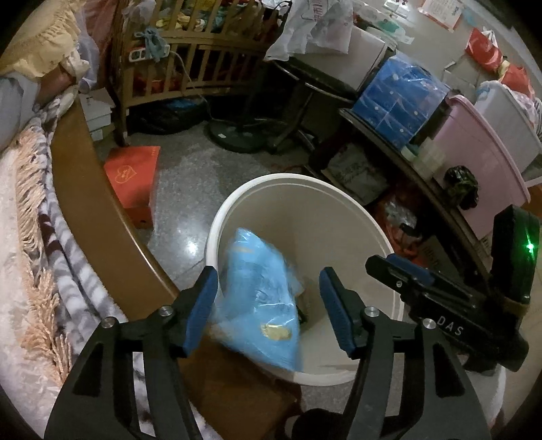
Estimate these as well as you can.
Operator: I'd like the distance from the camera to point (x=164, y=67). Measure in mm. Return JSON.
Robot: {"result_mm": 627}
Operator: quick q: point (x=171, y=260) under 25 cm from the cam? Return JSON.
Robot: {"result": false}
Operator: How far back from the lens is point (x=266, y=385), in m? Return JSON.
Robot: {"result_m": 0.126}
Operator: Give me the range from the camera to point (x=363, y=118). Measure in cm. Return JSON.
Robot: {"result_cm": 71.7}
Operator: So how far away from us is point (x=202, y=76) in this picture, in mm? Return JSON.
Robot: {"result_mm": 802}
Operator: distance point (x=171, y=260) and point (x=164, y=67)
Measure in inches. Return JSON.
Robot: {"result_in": 31.3}
